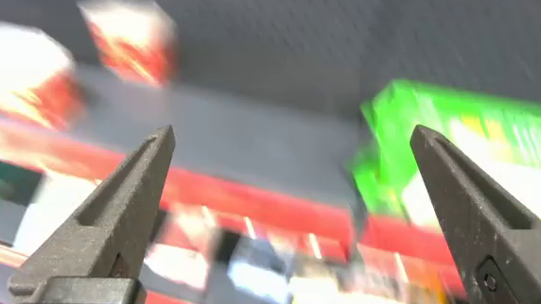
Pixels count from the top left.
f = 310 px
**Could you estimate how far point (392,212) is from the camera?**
It's roughly 261 millimetres from the lens.

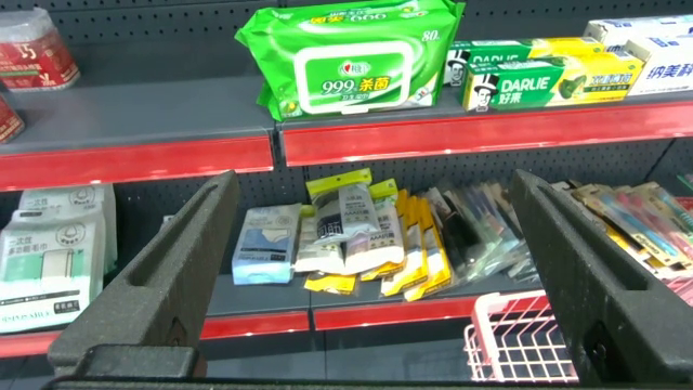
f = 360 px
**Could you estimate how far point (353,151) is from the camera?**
It's roughly 381 millimetres from the lens.

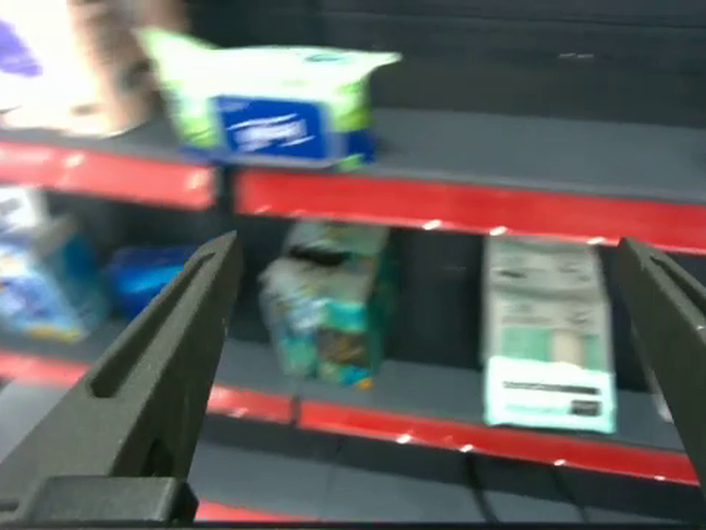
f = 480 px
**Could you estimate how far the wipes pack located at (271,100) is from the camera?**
It's roughly 383 millimetres from the lens.

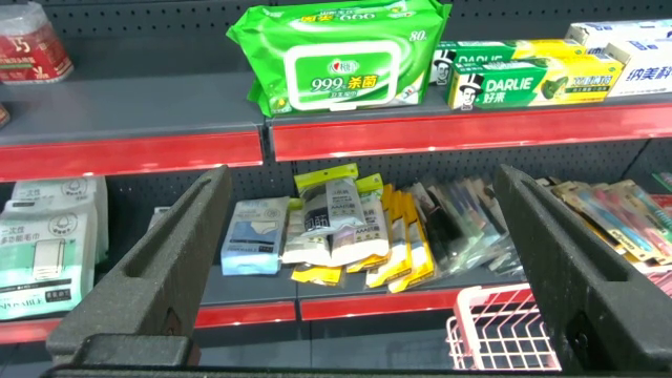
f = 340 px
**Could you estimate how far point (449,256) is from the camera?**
It's roughly 666 millimetres from the lens.

